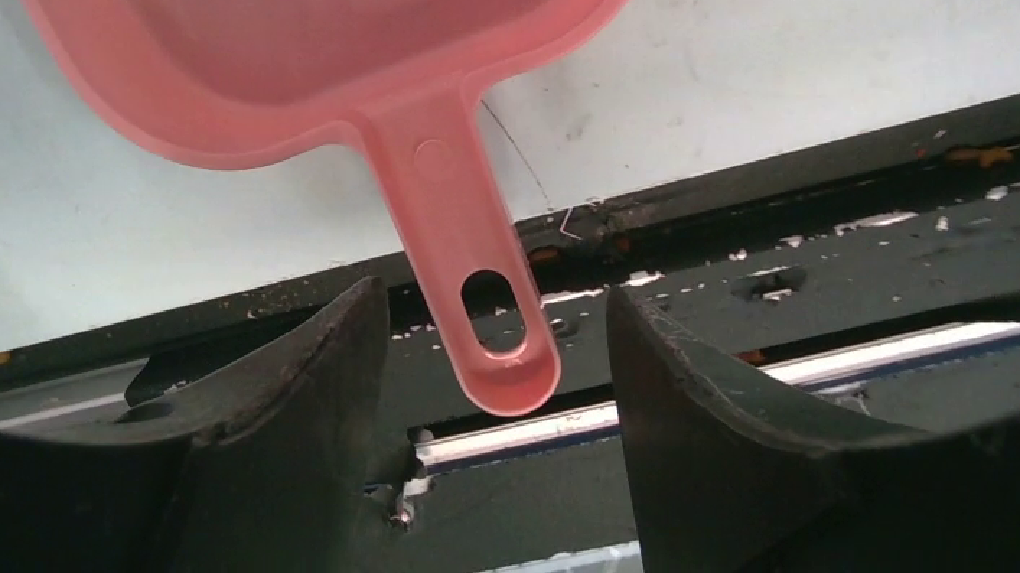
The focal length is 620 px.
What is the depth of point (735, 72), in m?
0.172
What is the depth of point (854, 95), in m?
0.176
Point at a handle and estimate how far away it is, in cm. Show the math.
Position in the image: (421, 146)
Opposite edges: (412, 98), (510, 414)
Size in pixels = sqrt((510 - 412)^2 + (414 - 98)^2) = 331 px
True size ≈ 8.0 cm
Distance from the camera = focal length * true size / size in pixels = 620 * 8.0 / 331 = 15.0 cm
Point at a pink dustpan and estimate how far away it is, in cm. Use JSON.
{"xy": [277, 18], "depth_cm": 15.9}
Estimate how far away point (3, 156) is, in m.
0.172
